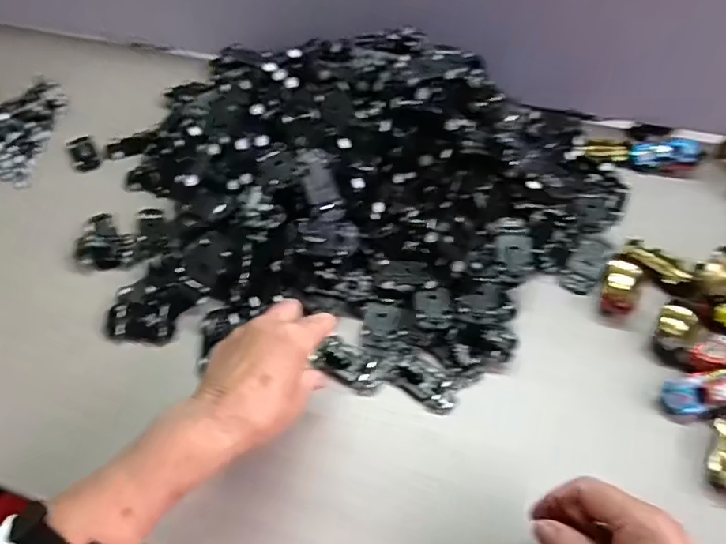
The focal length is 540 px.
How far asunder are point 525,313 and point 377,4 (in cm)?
112.3

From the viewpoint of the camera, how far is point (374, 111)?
48.8cm

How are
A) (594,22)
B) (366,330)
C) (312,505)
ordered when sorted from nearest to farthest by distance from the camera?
(312,505)
(366,330)
(594,22)

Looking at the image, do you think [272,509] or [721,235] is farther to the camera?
[721,235]

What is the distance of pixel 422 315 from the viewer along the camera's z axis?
0.47 meters

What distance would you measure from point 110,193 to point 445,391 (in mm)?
425

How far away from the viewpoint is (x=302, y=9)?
54.34 inches

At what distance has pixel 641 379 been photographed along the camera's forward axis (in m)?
0.47

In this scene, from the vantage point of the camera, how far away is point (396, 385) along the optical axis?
1.473 ft

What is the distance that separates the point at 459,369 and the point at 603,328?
14.2 cm

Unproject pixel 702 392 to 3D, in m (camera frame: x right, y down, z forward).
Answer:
(0.258, 0.093, 0.437)

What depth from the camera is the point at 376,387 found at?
446 mm

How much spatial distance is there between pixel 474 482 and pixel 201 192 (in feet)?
1.16

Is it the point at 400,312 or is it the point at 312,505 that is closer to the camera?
the point at 312,505

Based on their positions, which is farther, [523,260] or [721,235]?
[721,235]

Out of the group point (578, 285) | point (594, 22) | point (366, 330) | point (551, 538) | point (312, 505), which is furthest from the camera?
point (594, 22)

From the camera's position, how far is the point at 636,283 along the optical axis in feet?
1.69

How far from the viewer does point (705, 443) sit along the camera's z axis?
1.401 feet

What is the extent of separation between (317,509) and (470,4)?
1.35 m

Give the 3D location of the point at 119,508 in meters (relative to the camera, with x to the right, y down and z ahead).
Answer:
(-0.133, 0.130, 0.279)

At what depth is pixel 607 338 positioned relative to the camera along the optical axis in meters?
0.49

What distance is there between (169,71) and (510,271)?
61.3cm

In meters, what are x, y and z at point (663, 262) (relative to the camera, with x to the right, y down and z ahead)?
(0.279, -0.008, 0.534)
